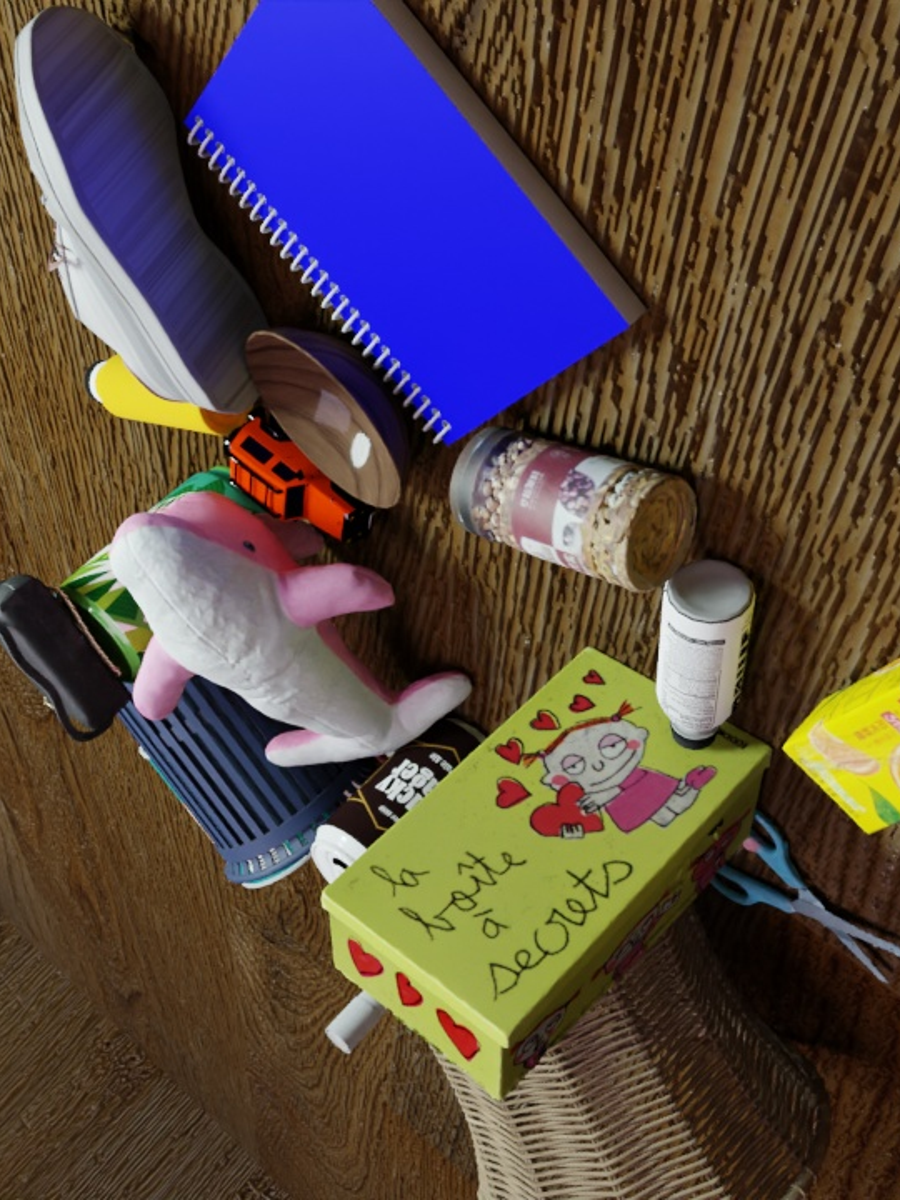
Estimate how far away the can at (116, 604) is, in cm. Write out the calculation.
Endpoints: (93, 636), (253, 501)
Real span ≈ 13.9 cm
Span in pixels = √((253 - 93)² + (636 - 501)²) = 209 px
Focal length ≈ 1530 px
Distance = focal length · real span / span in pixels = 1530 · 13.9 / 209 = 101.8 cm
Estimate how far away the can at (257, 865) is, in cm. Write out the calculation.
Endpoints: (138, 754), (314, 834)
Real span ≈ 16.0 cm
Span in pixels = √((314 - 138)² + (834 - 754)²) = 193 px
Distance = focal length · real span / span in pixels = 1530 · 16.0 / 193 = 126.8 cm
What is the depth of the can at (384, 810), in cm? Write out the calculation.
Endpoints: (313, 864), (464, 722)
Real span ≈ 13.7 cm
Span in pixels = √((464 - 313)² + (864 - 722)²) = 207 px
Distance = focal length · real span / span in pixels = 1530 · 13.7 / 207 = 101.3 cm
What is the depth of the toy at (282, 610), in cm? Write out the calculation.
Endpoints: (110, 562), (471, 692)
Real span ≈ 24.0 cm
Span in pixels = √((471 - 110)² + (692 - 562)²) = 384 px
Distance = focal length · real span / span in pixels = 1530 · 24.0 / 384 = 95.6 cm
